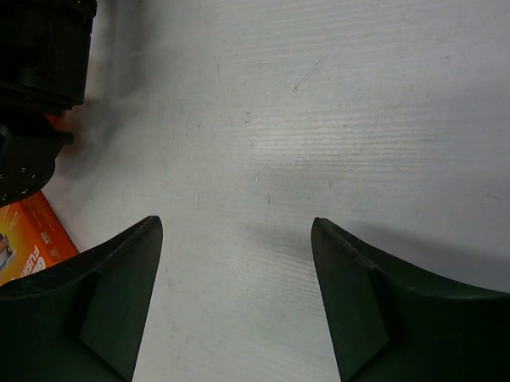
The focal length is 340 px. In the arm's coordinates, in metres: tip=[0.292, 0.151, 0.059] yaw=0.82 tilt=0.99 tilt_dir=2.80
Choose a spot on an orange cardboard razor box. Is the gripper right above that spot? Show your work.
Orange cardboard razor box: pixel (19, 239)
Spot straight below the gripper: (281, 209)
Error right in the image: about -0.240 m
Error up in the image: about -0.038 m
Image right, in the arm's axes = (cos(yaw), sin(yaw)) = (cos(0.82), sin(0.82)) = (0.682, 0.731)
Image up, in the arm's axes = (-sin(yaw), cos(yaw)) = (-0.731, 0.682)
Move = error right * image right + error up * image up = -0.240 * (0.682, 0.731) + (-0.038) * (-0.731, 0.682) = (-0.136, -0.201) m
New position = tip + move = (0.292, 0.151) + (-0.136, -0.201) = (0.156, -0.050) m
Length of the move = sqrt((-0.136)^2 + (-0.201)^2) = 0.243 m
Lined up (within 0.02 m)? 0.243 >= 0.02, so no
